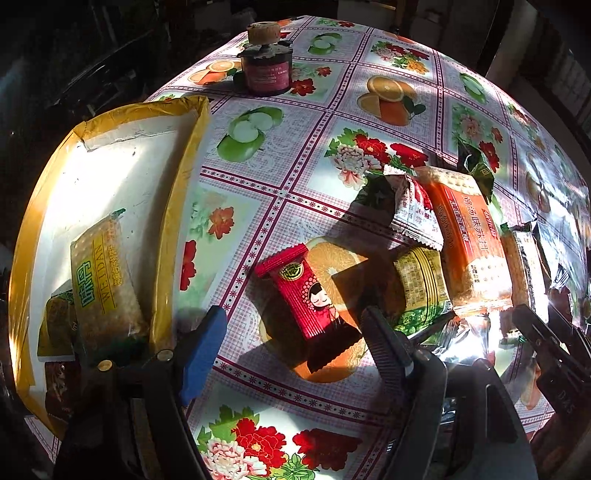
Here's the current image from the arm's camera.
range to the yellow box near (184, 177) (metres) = 0.129
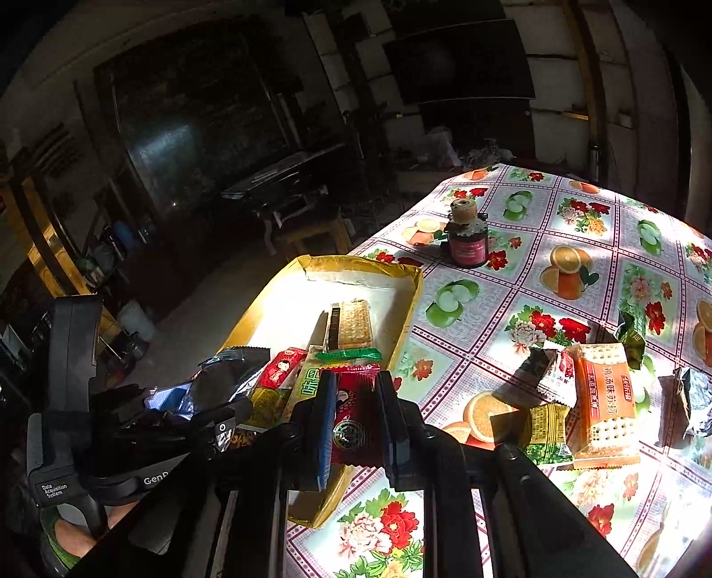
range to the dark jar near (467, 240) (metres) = 0.321
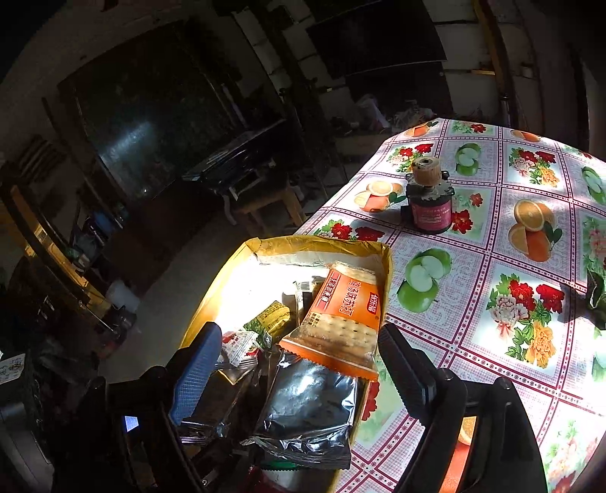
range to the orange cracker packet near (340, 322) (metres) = 0.165
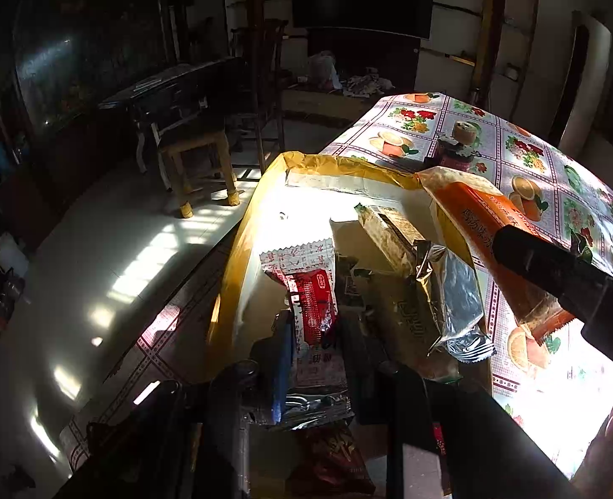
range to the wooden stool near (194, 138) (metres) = 1.171
